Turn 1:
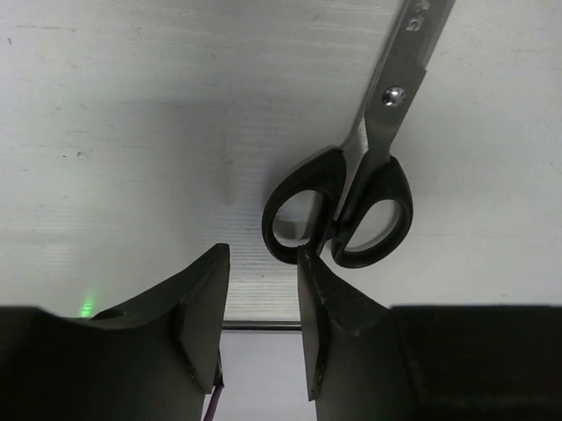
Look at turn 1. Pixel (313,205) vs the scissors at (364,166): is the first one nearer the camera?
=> no
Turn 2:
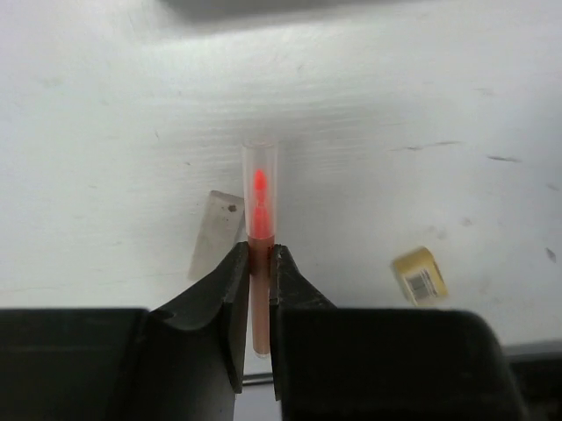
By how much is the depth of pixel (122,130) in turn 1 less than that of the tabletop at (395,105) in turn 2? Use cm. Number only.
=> 5.4
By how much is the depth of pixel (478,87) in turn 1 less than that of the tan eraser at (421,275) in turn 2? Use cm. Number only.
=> 9.1
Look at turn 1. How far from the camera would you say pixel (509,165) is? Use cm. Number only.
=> 13.6
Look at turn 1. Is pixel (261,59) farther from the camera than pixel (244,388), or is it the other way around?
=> pixel (244,388)
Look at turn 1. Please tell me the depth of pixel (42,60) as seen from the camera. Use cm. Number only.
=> 10.3
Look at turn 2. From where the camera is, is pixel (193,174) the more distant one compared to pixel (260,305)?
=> yes
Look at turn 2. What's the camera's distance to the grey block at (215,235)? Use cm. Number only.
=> 20.2
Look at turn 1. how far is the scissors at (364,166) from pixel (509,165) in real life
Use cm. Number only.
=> 6.0
